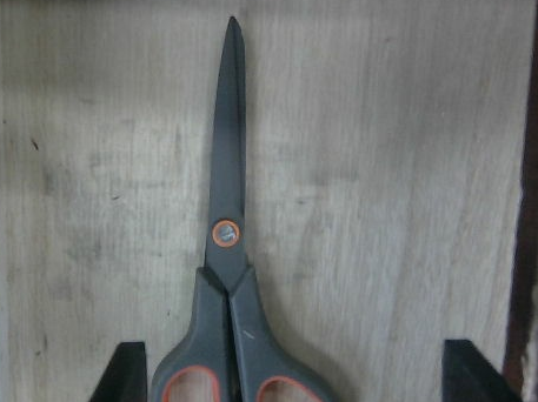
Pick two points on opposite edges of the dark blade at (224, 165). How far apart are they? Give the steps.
Real size ≈ 9.5 cm
Edge pixels: (224, 42), (225, 286)
Size in pixels = √((225 - 224)² + (286 - 42)²) = 244 px
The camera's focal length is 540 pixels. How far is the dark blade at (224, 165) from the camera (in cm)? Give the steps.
Distance = focal length × real size / size in pixels = 540 × 9.5 / 244 = 21.0 cm
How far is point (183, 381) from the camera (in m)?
0.229
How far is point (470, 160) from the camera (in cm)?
22.0
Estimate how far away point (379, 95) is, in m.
0.213
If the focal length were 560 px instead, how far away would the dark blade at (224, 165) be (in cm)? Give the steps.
Distance = focal length × real size / size in pixels = 560 × 9.5 / 244 = 21.8 cm
